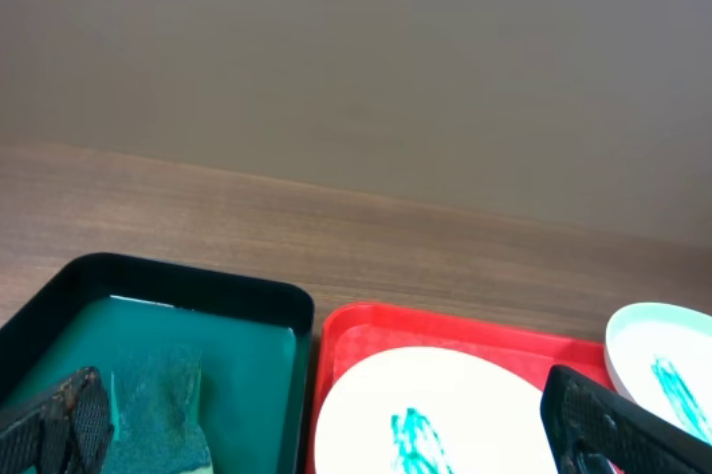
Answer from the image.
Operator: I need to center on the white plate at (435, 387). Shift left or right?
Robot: Right.
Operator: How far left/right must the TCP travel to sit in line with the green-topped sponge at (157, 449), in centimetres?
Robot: 8.6 centimetres to the left to line up with the green-topped sponge at (157, 449).
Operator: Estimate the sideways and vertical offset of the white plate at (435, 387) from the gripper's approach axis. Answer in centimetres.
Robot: To line the gripper up with the white plate at (435, 387) in its own frame, it should move 8.0 centimetres to the right and 16.7 centimetres down.
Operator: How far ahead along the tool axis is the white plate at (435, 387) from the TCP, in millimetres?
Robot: Something like 166 millimetres.
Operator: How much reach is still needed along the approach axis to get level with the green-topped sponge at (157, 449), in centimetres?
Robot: It's 8.1 centimetres.
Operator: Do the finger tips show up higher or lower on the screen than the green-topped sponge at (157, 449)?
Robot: In the photo, the finger tips appear higher than the green-topped sponge at (157, 449).
